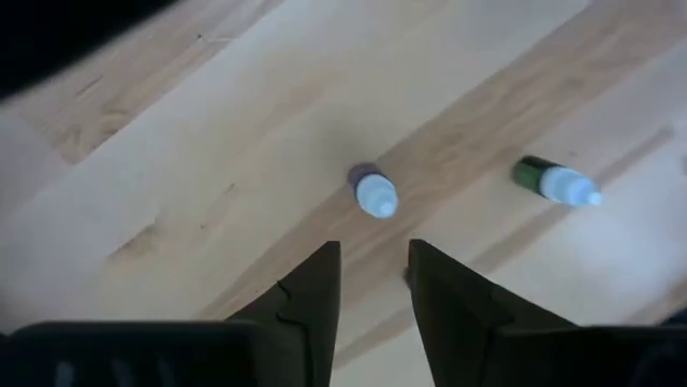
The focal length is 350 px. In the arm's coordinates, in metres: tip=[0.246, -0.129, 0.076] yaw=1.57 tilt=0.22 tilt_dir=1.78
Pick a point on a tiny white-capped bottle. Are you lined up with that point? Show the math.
Tiny white-capped bottle: pixel (373, 186)
Going straight down, the gripper lands at: (332, 187)
Gap right in the image ≈ 0.012 m
Gap up in the image ≈ 0.009 m
Image right, in the arm's axes = (cos(yaw), sin(yaw)) = (cos(1.57), sin(1.57)) = (0.001, 1.000)
Image up, in the arm's axes = (-sin(yaw), cos(yaw)) = (-1.000, 0.001)
Move = gap right · image right + gap up · image up = 0.012 · (0.001, 1.000) + 0.009 · (-1.000, 0.001) = (-0.009, 0.012) m
Target = tip + move = (0.246, -0.129) + (-0.009, 0.012) = (0.237, -0.117) m
Length of the move = √((-0.009)² + 0.012²) = 0.015 m
Lined up (within 0.02 m)? 0.015 < 0.02, so yes
